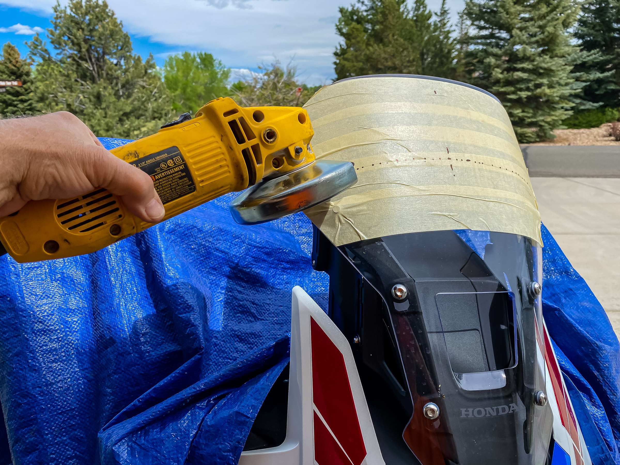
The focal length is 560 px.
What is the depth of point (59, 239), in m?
0.40
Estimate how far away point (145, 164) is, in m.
0.41
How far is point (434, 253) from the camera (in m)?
0.44
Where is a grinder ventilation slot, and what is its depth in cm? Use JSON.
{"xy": [88, 211], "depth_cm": 40.7}
